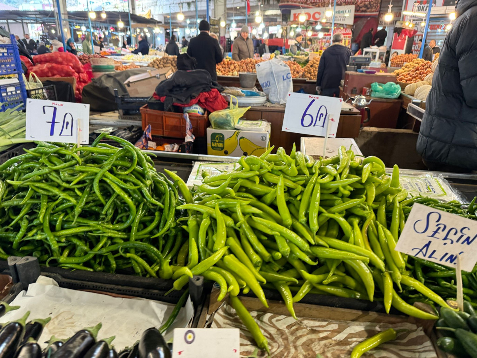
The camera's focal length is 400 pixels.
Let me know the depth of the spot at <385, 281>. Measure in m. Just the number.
1.439

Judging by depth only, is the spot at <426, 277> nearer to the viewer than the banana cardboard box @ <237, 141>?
Yes

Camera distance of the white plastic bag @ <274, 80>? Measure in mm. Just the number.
3484

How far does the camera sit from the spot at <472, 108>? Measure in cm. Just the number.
237.9

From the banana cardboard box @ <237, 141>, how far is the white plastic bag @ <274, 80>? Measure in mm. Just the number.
817

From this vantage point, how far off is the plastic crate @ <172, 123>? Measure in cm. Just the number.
307.9

